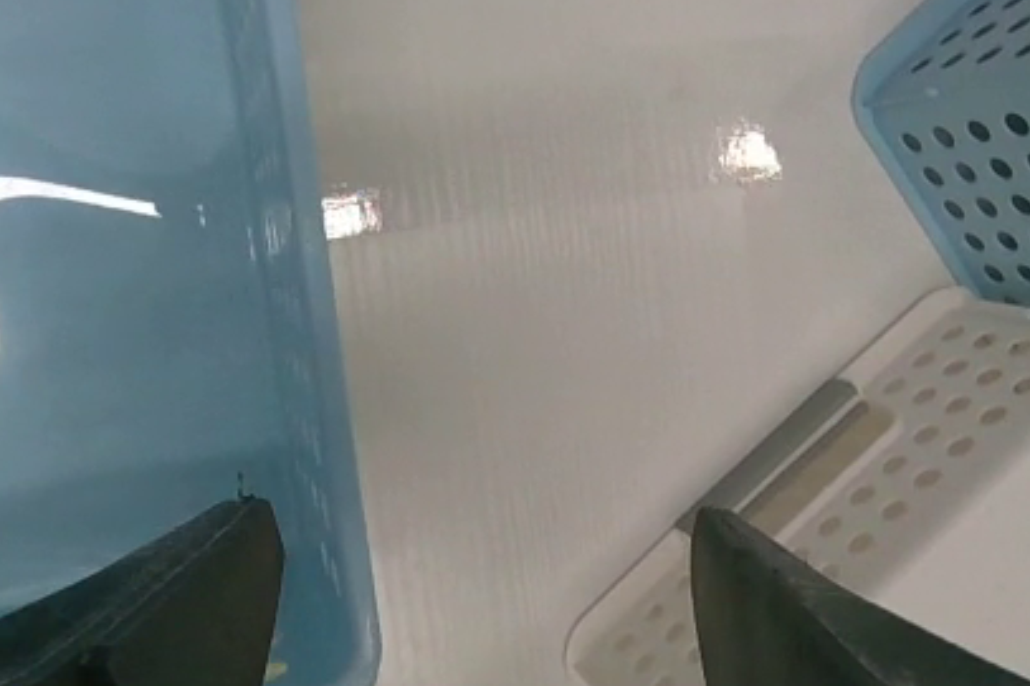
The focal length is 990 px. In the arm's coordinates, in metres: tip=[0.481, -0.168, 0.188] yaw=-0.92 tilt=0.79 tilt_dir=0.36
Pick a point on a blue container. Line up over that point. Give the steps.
Blue container: pixel (11, 317)
Going straight down, the gripper lands at: (351, 384)
Error right in the picture ≈ -0.094 m
Error up in the picture ≈ 0.023 m
Picture right, in the arm's axes = (cos(yaw), sin(yaw)) = (cos(-0.92), sin(-0.92)) = (0.606, -0.796)
Picture up, in the arm's axes = (-sin(yaw), cos(yaw)) = (0.796, 0.606)
Move = error right · picture right + error up · picture up = -0.094 · (0.606, -0.796) + 0.023 · (0.796, 0.606) = (-0.039, 0.089) m
New position = tip + move = (0.481, -0.168) + (-0.039, 0.089) = (0.442, -0.079) m
Length of the move = √((-0.039)² + 0.089²) = 0.097 m
Already lined up (within 0.02 m)? 0.097 ≥ 0.02, so no
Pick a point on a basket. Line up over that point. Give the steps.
Basket: pixel (1000, 477)
Going straight down, the gripper lands at: (351, 384)
Error right in the picture ≈ 0.180 m
Error up in the picture ≈ -0.023 m
Picture right, in the arm's axes = (cos(yaw), sin(yaw)) = (cos(-0.92), sin(-0.92)) = (0.606, -0.796)
Picture up, in the arm's axes = (-sin(yaw), cos(yaw)) = (0.796, 0.606)
Move = error right · picture right + error up · picture up = 0.180 · (0.606, -0.796) + (-0.023) · (0.796, 0.606) = (0.091, -0.157) m
New position = tip + move = (0.481, -0.168) + (0.091, -0.157) = (0.572, -0.325) m
Length of the move = √(0.091² + (-0.157)²) = 0.181 m
Already lined up (within 0.02 m)? 0.181 ≥ 0.02, so no
